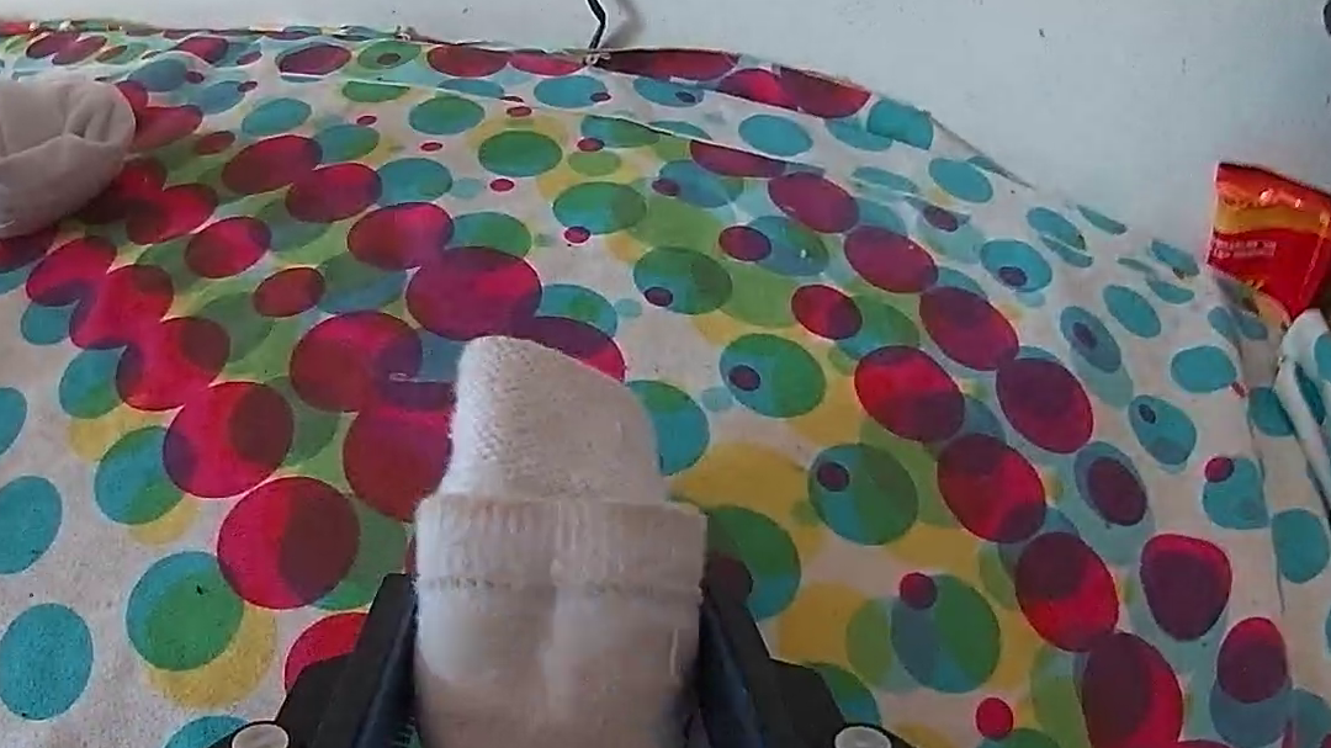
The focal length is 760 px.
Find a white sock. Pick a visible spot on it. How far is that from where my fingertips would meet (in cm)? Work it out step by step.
Where the fingertips would meet: pixel (565, 616), depth ~ 12.9 cm
White sock: pixel (557, 563), depth ~ 9.8 cm
Ahead = object depth - fingertip depth = 9.8 - 12.9 = -3.1 cm
Right of the fingertips ~ -0.1 cm
Down from the fingertips ~ -1.6 cm
Distance = sqrt(ahead**2 + right**2 + down**2) = sqrt((-3.1)**2 + (-0.1)**2 + (-1.6)**2) = 3.5 cm
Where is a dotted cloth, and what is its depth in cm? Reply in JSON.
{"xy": [57, 497], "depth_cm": 13.8}
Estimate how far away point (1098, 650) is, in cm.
12.2
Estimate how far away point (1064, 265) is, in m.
0.199
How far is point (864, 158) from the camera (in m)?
0.226
